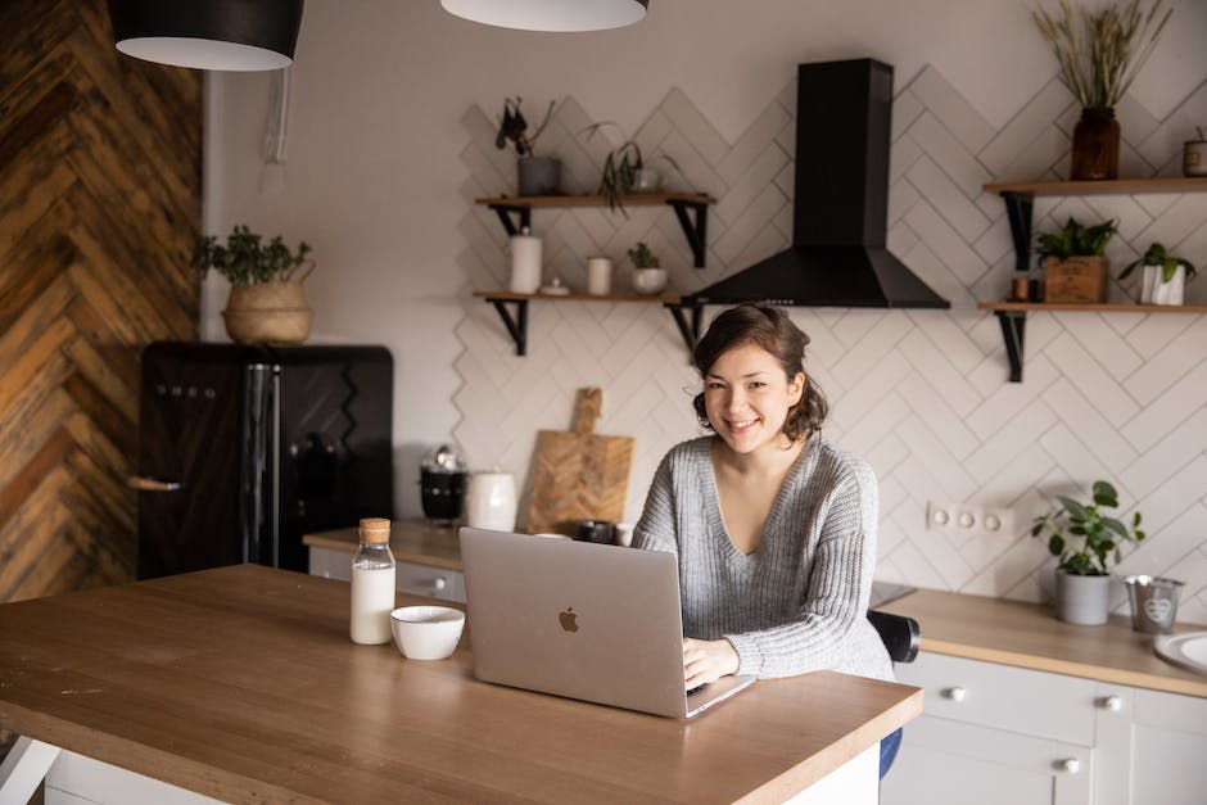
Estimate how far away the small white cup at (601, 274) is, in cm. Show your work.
Opposite edges: (600, 256), (599, 296)
Physical span: about 12.6 cm
Span in pixels = sqrt((600 - 599)^2 + (296 - 256)^2) = 40 px
Focal length: about 1270 px
Depth = focal length * physical span / span in pixels = 1270 * 12.6 / 40 = 400.1 cm
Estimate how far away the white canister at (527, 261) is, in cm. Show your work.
Opposite edges: (525, 228), (524, 294)
Physical span: about 21.2 cm
Span in pixels = sqrt((525 - 524)^2 + (294 - 228)^2) = 66 px
Depth = focal length * physical span / span in pixels = 1270 * 21.2 / 66 = 407.9 cm
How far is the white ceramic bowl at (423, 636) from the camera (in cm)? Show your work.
Opposite edges: (391, 630), (464, 630)
Physical span: about 12.2 cm
Span in pixels = 464 - 391 = 73 px
Depth = focal length * physical span / span in pixels = 1270 * 12.2 / 73 = 212.2 cm
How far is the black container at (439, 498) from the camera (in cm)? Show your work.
Opposite edges: (444, 469), (444, 522)
Physical span: about 17.7 cm
Span in pixels = 522 - 469 = 53 px
Depth = focal length * physical span / span in pixels = 1270 * 17.7 / 53 = 424.1 cm
